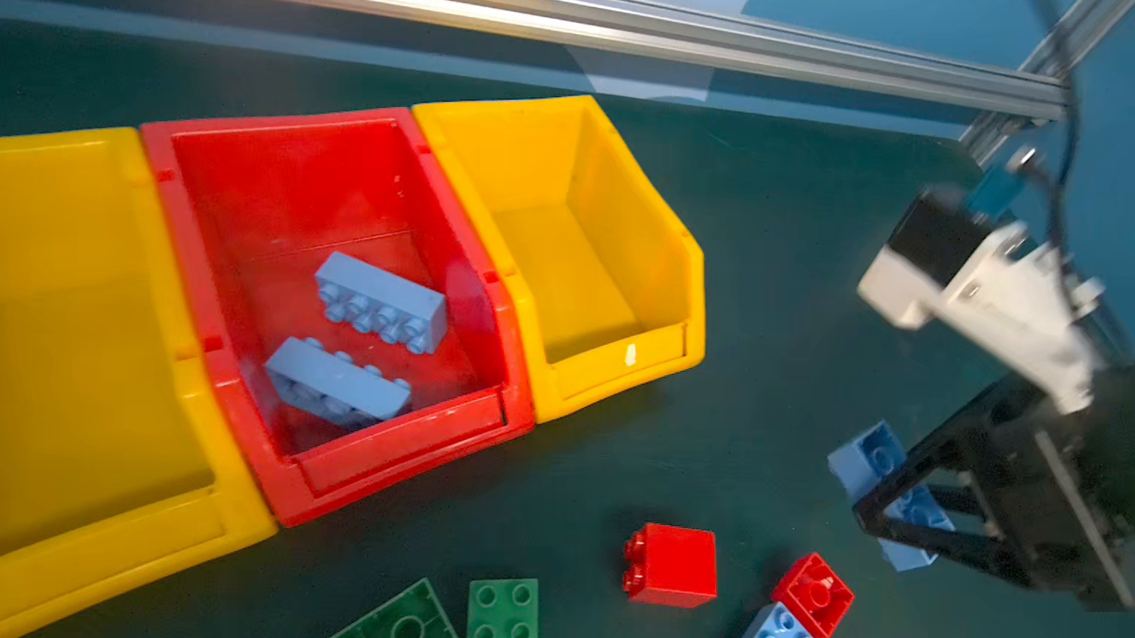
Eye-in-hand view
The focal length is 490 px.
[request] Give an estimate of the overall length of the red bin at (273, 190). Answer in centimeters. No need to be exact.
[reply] 18 centimeters
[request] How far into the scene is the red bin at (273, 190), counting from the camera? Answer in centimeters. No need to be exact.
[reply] 26 centimeters
